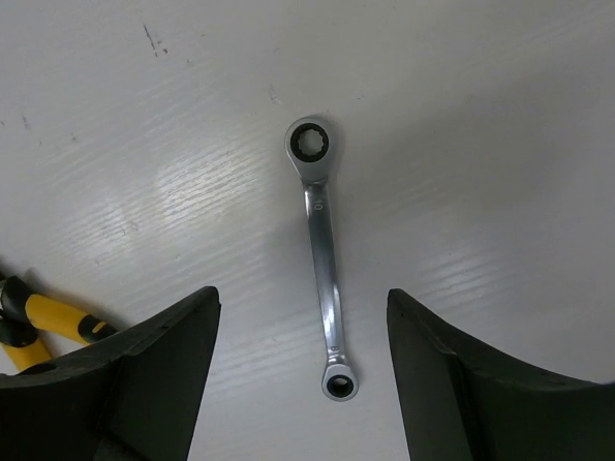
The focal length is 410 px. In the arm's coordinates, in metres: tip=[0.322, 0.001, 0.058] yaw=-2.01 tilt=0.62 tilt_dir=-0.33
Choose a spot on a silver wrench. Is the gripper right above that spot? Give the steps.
Silver wrench: at (324, 272)
Spot straight below the gripper: (311, 264)
Error right in the picture ~ 0.005 m
Error up in the picture ~ -0.004 m
Picture right, in the arm's axes = (cos(yaw), sin(yaw)) = (cos(-2.01), sin(-2.01)) = (-0.425, -0.905)
Picture up, in the arm's axes = (-sin(yaw), cos(yaw)) = (0.905, -0.425)
Move = error right * picture right + error up * picture up = 0.005 * (-0.425, -0.905) + (-0.004) * (0.905, -0.425) = (-0.006, -0.003) m
Goal = tip + move = (0.322, 0.001) + (-0.006, -0.003) = (0.316, -0.002) m
Distance to move = sqrt((-0.006)**2 + (-0.003)**2) = 0.007 m
Lined up (within 0.02 m)? 0.007 < 0.02, so yes
